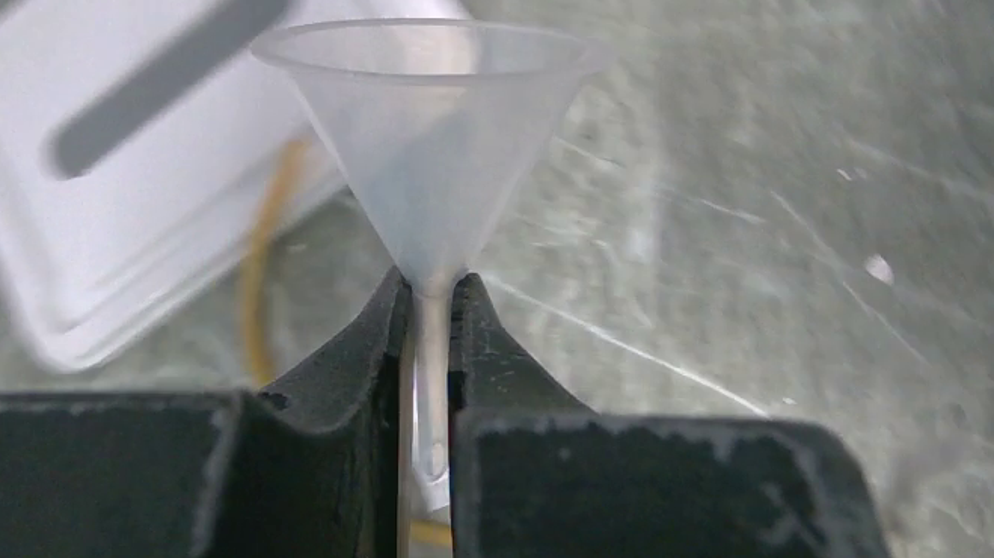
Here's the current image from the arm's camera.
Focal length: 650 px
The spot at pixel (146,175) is 1.5 cm above the table.
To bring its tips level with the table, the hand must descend 16.6 cm.
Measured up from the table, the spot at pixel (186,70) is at 1.5 cm.
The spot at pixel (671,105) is 0.0 cm above the table.
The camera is 31.2 cm above the table.
